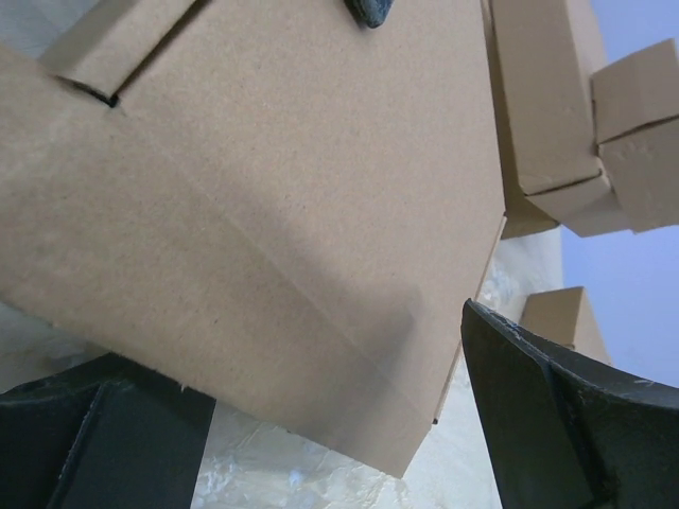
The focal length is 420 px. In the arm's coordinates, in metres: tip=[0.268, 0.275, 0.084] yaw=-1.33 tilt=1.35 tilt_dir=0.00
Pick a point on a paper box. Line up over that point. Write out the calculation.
Paper box: at (638, 87)
Where the gripper would land: (344, 311)
Gap right in the picture ≈ 0.236 m
Gap up in the picture ≈ 0.207 m
Picture right, in the arm's axes = (cos(yaw), sin(yaw)) = (cos(-1.33), sin(-1.33)) = (0.238, -0.971)
Picture up, in the arm's axes = (-sin(yaw), cos(yaw)) = (0.971, 0.238)
Move = gap right * picture right + gap up * picture up = 0.236 * (0.238, -0.971) + 0.207 * (0.971, 0.238) = (0.257, -0.180) m
Target = tip + move = (0.268, 0.275) + (0.257, -0.180) = (0.525, 0.095) m
Distance to move = sqrt(0.257^2 + (-0.180)^2) = 0.314 m
Lined up to begin with (within 0.02 m)? 0.314 >= 0.02, so no
